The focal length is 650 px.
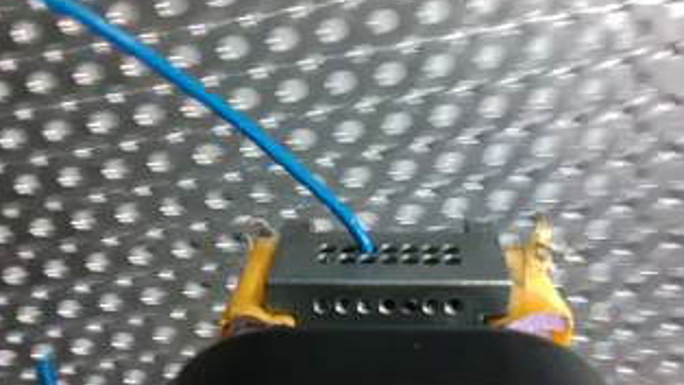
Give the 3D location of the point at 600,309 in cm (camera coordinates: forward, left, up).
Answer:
(28.7, -11.7, -5.3)

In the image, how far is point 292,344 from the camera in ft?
0.276

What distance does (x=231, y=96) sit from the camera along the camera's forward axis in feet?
0.898

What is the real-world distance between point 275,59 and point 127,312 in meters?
0.137

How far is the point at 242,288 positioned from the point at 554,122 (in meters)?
0.182

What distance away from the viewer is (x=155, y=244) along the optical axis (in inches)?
11.66

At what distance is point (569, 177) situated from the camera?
0.270m

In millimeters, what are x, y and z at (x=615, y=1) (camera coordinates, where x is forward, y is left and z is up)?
(248, -105, 73)

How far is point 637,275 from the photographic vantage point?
280 millimetres

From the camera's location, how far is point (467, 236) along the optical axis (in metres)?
0.126

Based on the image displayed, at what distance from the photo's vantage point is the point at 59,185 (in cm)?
29.2

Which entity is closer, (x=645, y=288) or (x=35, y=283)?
(x=645, y=288)

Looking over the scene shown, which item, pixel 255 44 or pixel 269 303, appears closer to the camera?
pixel 269 303

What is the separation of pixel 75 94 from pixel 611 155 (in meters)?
0.223

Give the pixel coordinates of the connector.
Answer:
(384, 281)

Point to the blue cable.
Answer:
(188, 85)

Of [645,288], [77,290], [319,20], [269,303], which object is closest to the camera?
[269,303]

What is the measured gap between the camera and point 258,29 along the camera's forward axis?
264 mm

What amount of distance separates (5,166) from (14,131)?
1.7 cm
